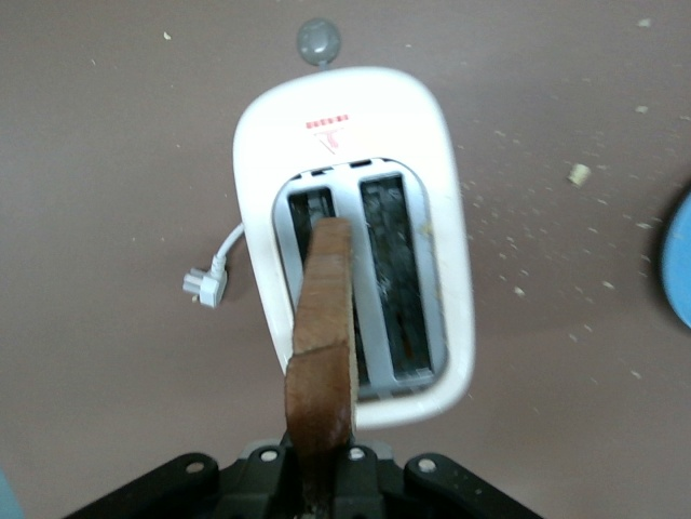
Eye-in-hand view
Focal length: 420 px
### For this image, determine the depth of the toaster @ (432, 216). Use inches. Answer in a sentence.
The toaster @ (432, 216) lies at roughly 9.3 in from the camera.

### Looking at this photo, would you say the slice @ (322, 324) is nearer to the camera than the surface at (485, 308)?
Yes

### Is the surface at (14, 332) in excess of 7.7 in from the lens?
Yes

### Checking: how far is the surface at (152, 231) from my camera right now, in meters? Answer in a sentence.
From the viewpoint of this photo, the surface at (152, 231) is 0.406 m away.

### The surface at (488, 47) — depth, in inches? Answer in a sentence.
Measured from the camera, the surface at (488, 47) is 14.2 in away.

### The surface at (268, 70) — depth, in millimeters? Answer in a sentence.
Looking through the camera, the surface at (268, 70) is about 368 mm away.

